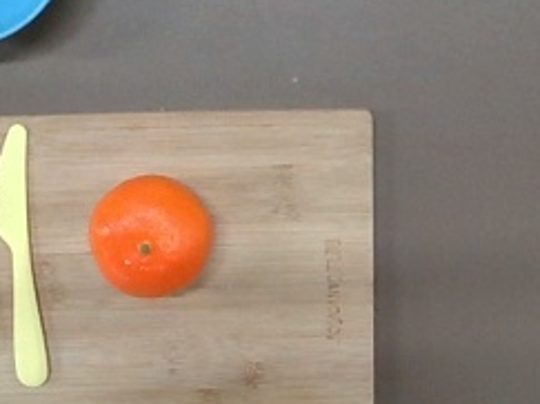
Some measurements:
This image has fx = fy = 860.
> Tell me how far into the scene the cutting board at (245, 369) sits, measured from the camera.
Relative to the camera, the cutting board at (245, 369) sits at a depth of 23 inches.
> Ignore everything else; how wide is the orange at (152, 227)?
A gripper closing on the orange at (152, 227) needs an opening of about 3 inches.
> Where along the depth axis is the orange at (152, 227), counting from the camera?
Seen from the camera, the orange at (152, 227) lies at a depth of 20 inches.
